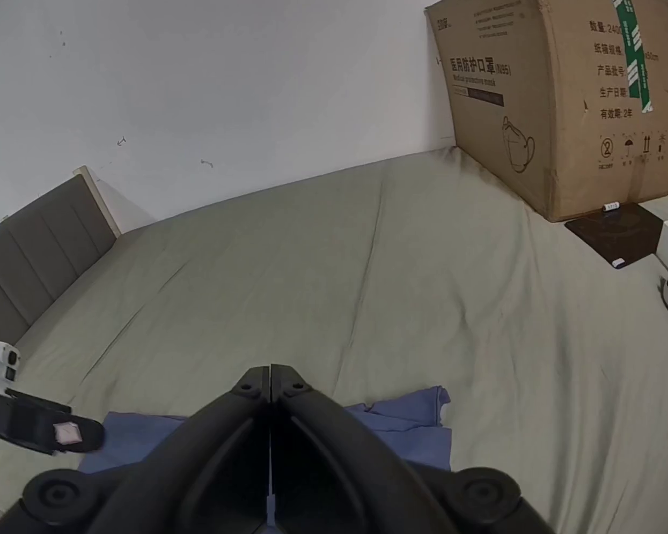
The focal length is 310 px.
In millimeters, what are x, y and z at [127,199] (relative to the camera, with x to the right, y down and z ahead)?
(-905, -297, 1106)

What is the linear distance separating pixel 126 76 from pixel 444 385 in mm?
1329

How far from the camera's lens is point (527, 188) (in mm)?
603

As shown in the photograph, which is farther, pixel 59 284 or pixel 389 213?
pixel 59 284

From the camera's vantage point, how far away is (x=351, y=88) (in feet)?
2.993

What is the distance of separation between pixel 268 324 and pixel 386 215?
37.7 centimetres

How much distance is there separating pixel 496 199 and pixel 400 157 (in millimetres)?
457

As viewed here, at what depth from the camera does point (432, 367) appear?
36.0cm

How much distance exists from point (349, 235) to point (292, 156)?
20.98 inches

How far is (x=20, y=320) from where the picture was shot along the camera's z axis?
0.613 metres

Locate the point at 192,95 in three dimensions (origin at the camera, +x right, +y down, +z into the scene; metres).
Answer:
(-0.485, -0.619, 0.889)

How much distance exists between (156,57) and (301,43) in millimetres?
533

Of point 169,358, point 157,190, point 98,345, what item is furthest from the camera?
point 157,190

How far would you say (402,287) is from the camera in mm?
491

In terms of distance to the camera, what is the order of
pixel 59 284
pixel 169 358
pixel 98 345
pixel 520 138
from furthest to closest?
1. pixel 59 284
2. pixel 520 138
3. pixel 98 345
4. pixel 169 358

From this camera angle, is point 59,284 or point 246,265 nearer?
point 246,265

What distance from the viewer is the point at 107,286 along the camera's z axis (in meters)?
0.746

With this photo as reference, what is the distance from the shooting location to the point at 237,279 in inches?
24.25

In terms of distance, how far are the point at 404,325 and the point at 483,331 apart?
4.42 inches

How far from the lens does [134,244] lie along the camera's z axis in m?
0.983

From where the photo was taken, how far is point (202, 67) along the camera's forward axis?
83.3cm

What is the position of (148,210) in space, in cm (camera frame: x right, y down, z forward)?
(-80.7, -24.3, 114.4)

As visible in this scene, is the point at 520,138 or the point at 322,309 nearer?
the point at 322,309
